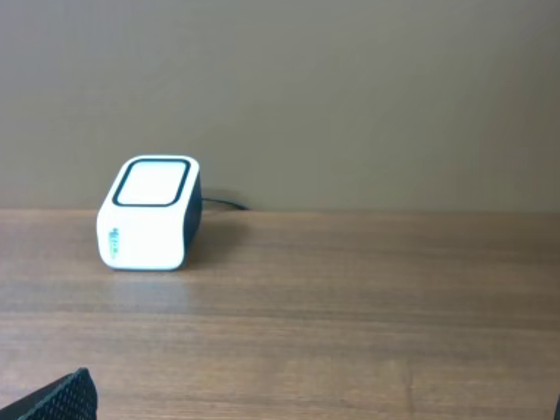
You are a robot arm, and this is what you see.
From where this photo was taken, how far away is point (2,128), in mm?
639 mm
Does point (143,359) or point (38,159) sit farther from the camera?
point (38,159)
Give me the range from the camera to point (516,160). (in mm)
591 mm
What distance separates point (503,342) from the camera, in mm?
378 mm
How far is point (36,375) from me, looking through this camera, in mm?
372 mm
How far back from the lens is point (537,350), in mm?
367 mm
